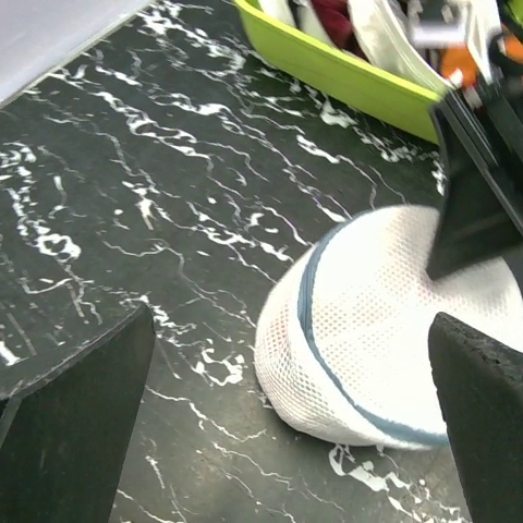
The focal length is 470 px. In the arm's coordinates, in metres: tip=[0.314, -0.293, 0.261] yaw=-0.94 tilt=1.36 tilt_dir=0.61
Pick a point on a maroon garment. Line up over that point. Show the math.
Maroon garment: at (339, 27)
Where the gripper would land: (265, 437)
Gap right in the picture ≈ 0.056 m
Gap up in the picture ≈ 0.369 m
Picture right, in the arm's axes = (cos(yaw), sin(yaw)) = (cos(-0.94), sin(-0.94)) = (0.590, -0.808)
Picture up, in the arm's axes = (-sin(yaw), cos(yaw)) = (0.808, 0.590)
Move = gap right × picture right + gap up × picture up = 0.056 × (0.590, -0.808) + 0.369 × (0.808, 0.590) = (0.331, 0.172) m
Target = tip + move = (0.314, -0.293) + (0.331, 0.172) = (0.645, -0.121) m
Length of the move = √(0.331² + 0.172²) = 0.373 m
Lined up to begin with (within 0.02 m)? 0.373 ≥ 0.02, so no
